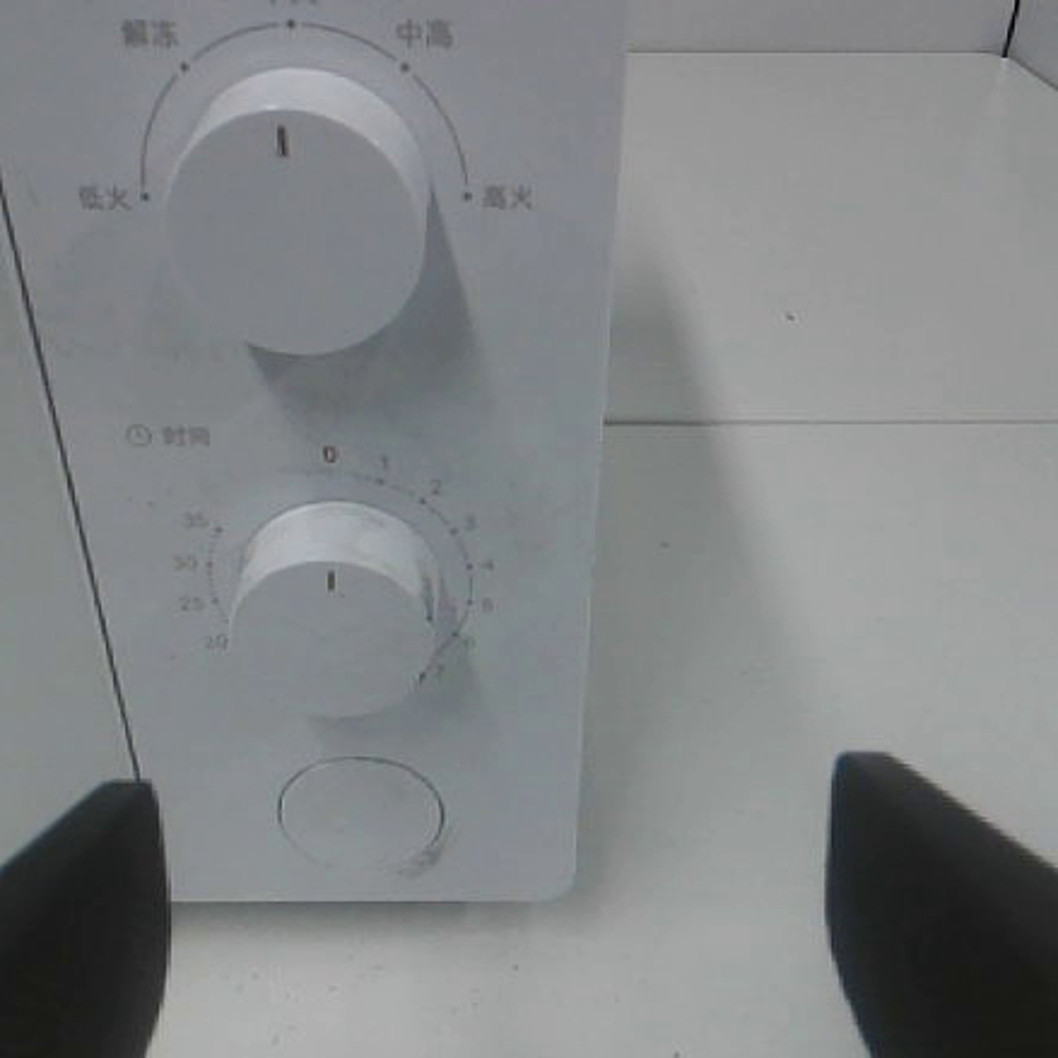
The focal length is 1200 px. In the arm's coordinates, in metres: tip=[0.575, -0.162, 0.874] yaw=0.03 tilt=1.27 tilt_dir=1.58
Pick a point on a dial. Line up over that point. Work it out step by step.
Dial: pixel (300, 186)
Going straight down, the gripper lands: below the picture
Gap right in the picture ≈ -0.032 m
Gap up in the picture ≈ 0.095 m
Picture right, in the arm's axes = (cos(yaw), sin(yaw)) = (cos(0.03), sin(0.03)) = (1.000, 0.030)
Picture up, in the arm's axes = (-sin(yaw), cos(yaw)) = (-0.030, 1.000)
Move = gap right × picture right + gap up × picture up = -0.032 × (1.000, 0.030) + 0.095 × (-0.030, 1.000) = (-0.035, 0.094) m
Goal = tip + move = (0.575, -0.162) + (-0.035, 0.094) = (0.540, -0.068) m
Distance to move = √((-0.035)² + 0.094²) = 0.100 m
Lined up already (within 0.02 m)? 0.100 ≥ 0.02, so no
